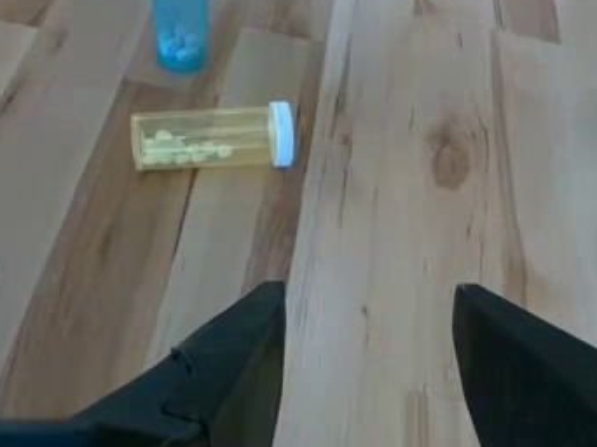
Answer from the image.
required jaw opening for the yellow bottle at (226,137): 24 mm
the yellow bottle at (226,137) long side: 65 mm
